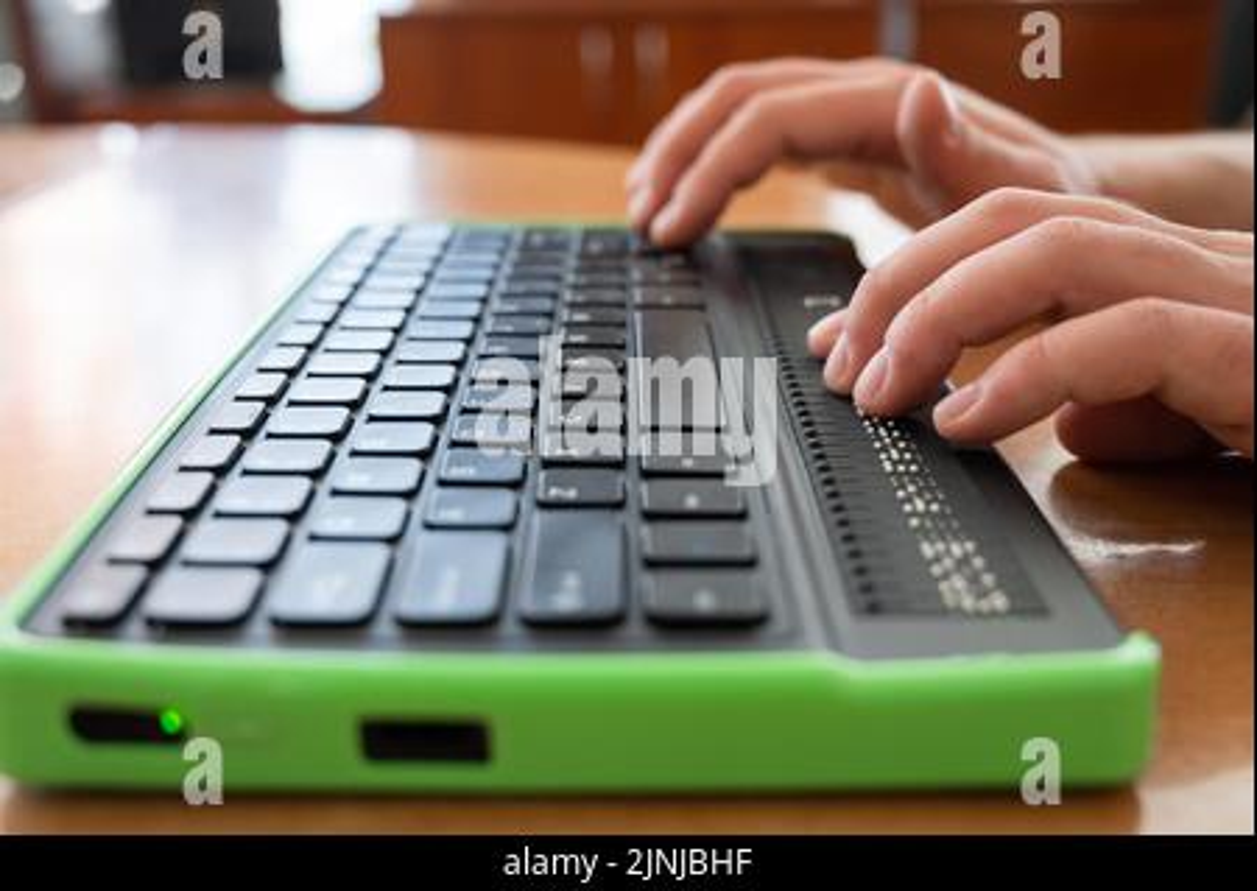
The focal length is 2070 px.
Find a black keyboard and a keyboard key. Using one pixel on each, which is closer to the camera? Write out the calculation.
Black keyboard: pixel (565, 467), depth ≈ 33.8 cm
Keyboard key: pixel (331, 585), depth ≈ 30.1 cm
Depths: 30.1 < 33.8
Answer: keyboard key
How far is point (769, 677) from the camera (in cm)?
28.6
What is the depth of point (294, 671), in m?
0.286
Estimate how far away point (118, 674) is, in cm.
28.7
